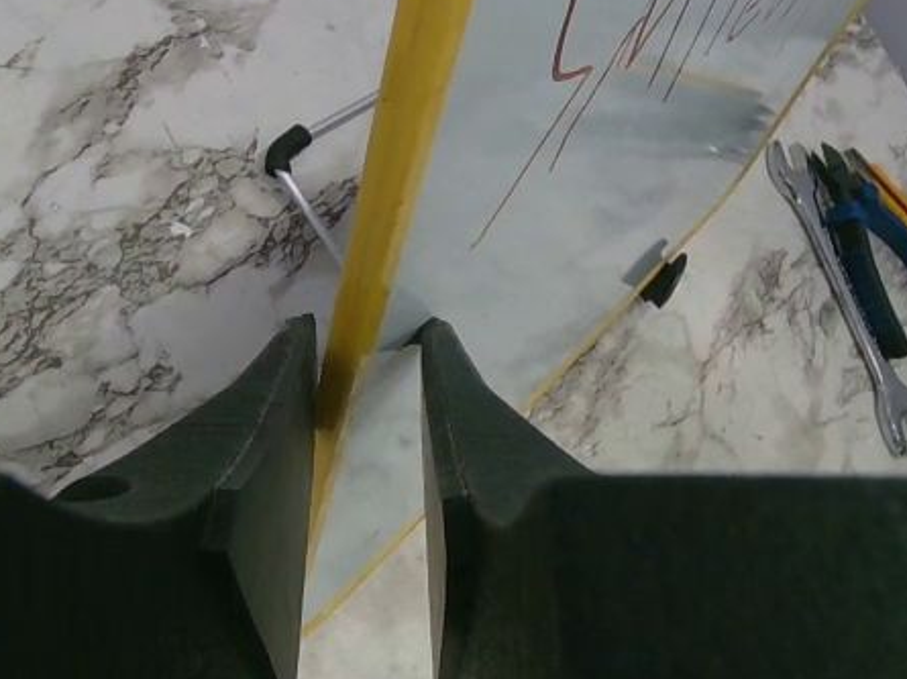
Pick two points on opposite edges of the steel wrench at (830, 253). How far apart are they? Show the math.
Physical size ≈ 19.5 cm
Opposite edges: (788, 155), (904, 424)
Size in the image = √((904 - 788)² + (424 - 155)²) = 293 px
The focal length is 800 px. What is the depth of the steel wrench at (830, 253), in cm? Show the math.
Depth = focal length · physical size / size in the image = 800 · 19.5 / 293 = 53.2 cm
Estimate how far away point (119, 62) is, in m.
0.32
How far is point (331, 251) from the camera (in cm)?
34.1
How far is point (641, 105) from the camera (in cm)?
17.1
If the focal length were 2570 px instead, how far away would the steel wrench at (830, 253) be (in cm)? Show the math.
Depth = focal length · physical size / size in the image = 2570 · 19.5 / 293 = 171.0 cm
